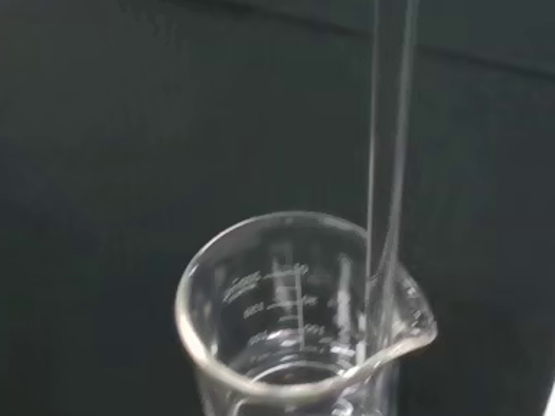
Prompt: which is deeper the spot at (153, 61) or the spot at (529, 370)
Response: the spot at (153, 61)

Prompt: which is deeper the spot at (16, 32) or the spot at (118, 203)
Response: the spot at (16, 32)

Prompt: At what distance from the camera does the spot at (391, 87) appear? Roughly is fine.
Response: 47 cm

Prompt: Depth of the spot at (212, 176) from the viewer? Roughly is fine.
Response: 43 cm

